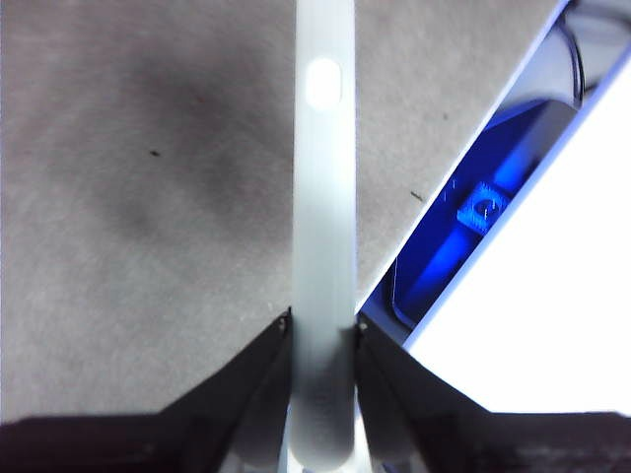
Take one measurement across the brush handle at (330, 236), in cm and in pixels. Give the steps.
Physical span ≈ 1.6 cm
Opposite edges: (293, 236), (355, 236)
Span in the image = 355 − 293 = 62 px
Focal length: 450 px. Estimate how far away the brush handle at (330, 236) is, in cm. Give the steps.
Distance = focal length × physical span / span in the image = 450 × 1.6 / 62 = 11.6 cm
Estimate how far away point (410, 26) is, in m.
0.26
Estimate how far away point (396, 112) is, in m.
0.26
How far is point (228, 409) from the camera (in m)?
0.08
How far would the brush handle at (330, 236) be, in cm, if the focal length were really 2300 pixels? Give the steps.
Distance = focal length × physical span / span in the image = 2300 × 1.6 / 62 = 59.4 cm
